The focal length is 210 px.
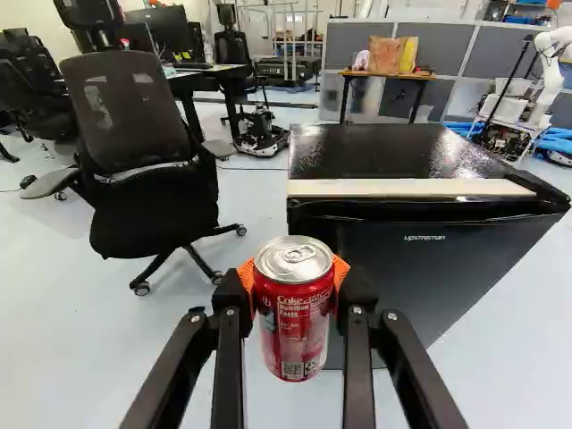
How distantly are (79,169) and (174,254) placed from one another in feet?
2.224

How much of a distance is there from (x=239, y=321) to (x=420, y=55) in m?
3.538

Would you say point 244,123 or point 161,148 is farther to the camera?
point 244,123

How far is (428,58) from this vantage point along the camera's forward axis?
8.276 ft

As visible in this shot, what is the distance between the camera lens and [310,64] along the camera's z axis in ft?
17.572

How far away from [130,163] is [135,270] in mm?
641

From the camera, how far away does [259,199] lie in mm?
1743

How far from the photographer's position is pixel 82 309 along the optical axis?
102.7cm

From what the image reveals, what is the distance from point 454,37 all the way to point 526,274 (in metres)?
2.674

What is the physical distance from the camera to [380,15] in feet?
9.521

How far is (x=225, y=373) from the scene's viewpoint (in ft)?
0.308

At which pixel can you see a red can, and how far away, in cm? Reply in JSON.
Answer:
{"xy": [293, 314], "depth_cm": 14.3}

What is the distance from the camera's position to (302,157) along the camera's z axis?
463 mm

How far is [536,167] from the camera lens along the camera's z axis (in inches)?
87.62

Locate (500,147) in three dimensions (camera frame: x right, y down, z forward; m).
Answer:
(2.166, -0.802, 2.202)

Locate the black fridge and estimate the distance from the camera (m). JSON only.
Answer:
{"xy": [429, 267], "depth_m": 0.419}

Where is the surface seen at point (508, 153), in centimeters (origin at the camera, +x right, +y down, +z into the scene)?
(222.7, -72.8, 217.3)

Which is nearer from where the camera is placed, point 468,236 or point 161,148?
point 468,236

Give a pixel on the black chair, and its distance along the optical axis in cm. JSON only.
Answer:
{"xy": [147, 151], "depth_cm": 91.9}

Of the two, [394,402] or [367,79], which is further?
[367,79]
